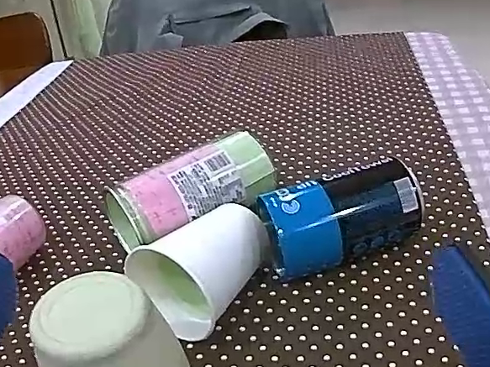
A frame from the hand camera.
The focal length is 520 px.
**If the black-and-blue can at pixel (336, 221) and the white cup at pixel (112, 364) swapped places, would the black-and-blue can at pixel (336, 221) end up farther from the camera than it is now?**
no

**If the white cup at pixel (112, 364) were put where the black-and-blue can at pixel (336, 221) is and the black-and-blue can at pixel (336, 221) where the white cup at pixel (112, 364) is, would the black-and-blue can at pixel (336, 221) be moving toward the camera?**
yes

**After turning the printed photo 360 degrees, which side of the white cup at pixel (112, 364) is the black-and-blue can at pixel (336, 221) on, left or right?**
right

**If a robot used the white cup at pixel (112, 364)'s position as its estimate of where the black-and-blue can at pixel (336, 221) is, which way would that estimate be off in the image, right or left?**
left

